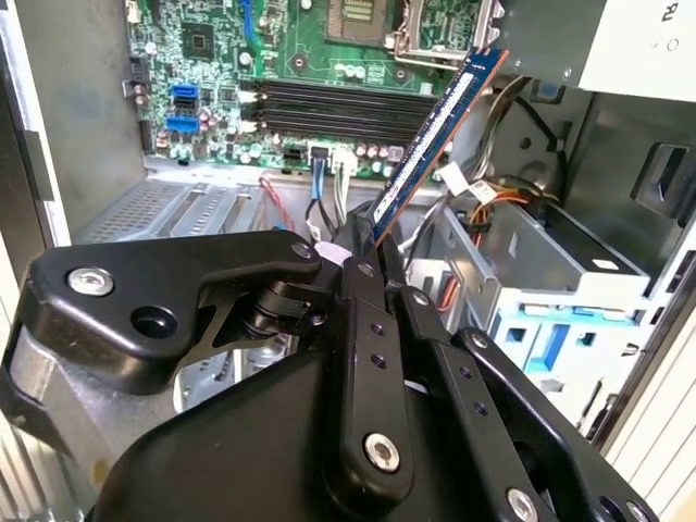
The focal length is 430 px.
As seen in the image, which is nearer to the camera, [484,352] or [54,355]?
[54,355]

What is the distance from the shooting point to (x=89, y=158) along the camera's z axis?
0.879ft

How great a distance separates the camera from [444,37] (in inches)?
12.10

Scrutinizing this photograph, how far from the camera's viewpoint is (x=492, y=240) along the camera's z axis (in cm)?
36.4

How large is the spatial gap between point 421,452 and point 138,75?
330 millimetres

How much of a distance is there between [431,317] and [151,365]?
75 millimetres

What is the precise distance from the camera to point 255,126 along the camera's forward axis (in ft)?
1.05

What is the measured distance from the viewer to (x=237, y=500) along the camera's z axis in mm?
56

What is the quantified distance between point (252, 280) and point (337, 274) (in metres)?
0.03

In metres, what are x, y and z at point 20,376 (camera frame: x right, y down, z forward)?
(-0.055, 0.020, 0.071)

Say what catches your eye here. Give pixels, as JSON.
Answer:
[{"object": "ram", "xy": [437, 133]}]

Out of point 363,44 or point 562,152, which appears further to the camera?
point 562,152

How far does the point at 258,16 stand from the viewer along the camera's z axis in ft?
0.98

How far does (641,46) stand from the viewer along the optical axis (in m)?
0.19

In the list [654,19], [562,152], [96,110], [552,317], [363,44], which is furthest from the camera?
[562,152]

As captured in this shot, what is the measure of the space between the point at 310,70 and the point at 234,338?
0.868 ft

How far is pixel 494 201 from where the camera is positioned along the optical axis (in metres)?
0.34

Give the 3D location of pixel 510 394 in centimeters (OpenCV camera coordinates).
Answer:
(3.9, 3.2, 10.2)
